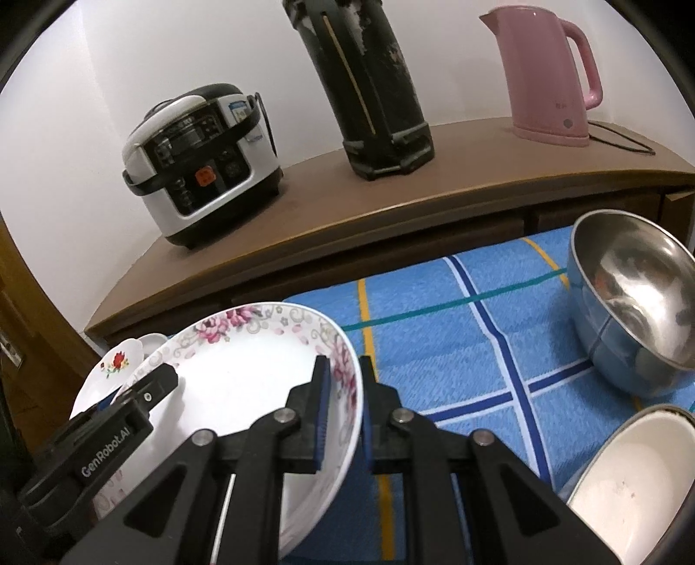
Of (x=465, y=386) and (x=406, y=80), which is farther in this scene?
(x=406, y=80)

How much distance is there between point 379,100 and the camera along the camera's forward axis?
0.21 metres

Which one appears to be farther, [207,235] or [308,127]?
[308,127]

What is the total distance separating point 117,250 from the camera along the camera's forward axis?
45.1 centimetres

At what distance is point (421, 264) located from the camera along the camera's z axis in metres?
0.22

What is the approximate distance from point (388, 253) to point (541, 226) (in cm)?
17.3

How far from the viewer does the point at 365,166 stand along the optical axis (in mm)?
281

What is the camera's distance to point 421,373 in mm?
146

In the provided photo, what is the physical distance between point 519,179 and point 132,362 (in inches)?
17.75

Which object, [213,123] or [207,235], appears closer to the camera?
[213,123]

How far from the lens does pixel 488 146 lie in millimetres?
280

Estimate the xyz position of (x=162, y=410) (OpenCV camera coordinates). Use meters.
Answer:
(-0.132, 0.084, 0.153)

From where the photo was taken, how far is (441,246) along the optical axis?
23.3cm

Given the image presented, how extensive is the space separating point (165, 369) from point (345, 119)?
0.977 feet

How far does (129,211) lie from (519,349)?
77.7 cm

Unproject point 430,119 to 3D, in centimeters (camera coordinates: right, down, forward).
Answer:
(20.3, -39.6, 47.3)

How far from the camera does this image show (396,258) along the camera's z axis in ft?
0.80
